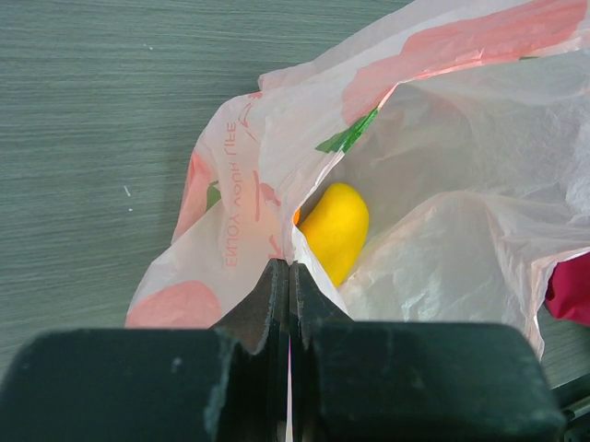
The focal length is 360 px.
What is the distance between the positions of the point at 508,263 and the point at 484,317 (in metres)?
0.040

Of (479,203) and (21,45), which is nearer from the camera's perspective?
(479,203)

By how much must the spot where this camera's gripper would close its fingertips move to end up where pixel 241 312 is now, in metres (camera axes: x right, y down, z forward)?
(-0.010, 0.005, -0.057)

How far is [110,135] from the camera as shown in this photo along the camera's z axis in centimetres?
33.2

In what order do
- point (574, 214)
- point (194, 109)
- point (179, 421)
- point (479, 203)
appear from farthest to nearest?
point (194, 109)
point (479, 203)
point (574, 214)
point (179, 421)

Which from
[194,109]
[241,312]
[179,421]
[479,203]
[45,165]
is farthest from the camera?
[194,109]

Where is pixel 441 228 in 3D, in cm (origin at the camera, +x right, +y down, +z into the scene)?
(11.3, 0.4, 28.1)

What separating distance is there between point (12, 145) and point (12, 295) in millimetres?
126

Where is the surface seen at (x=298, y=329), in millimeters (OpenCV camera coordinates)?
(1, 24, 82)

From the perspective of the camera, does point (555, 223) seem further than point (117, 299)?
No

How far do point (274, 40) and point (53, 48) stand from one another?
8.45 inches

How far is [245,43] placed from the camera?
38.9 centimetres

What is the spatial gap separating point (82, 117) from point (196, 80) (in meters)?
0.113

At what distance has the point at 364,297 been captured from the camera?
0.311 m

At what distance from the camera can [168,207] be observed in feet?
1.131

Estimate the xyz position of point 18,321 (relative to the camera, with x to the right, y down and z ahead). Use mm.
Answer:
(-228, 81, 294)

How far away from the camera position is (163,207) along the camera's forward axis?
1.126ft

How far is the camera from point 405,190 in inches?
11.97

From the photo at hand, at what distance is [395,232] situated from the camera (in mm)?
312

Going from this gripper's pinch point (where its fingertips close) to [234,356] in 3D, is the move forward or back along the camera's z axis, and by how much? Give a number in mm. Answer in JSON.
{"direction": "back", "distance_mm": 111}

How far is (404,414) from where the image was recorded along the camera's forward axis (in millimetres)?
30

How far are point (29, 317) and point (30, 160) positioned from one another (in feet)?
0.435

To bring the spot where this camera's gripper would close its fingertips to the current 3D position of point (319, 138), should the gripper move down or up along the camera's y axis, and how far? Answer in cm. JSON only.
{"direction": "up", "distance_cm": 5.2}

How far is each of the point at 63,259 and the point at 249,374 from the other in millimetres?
327

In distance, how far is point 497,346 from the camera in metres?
0.033

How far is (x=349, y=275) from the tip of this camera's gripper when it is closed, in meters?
0.192

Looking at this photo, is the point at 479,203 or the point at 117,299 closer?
the point at 479,203
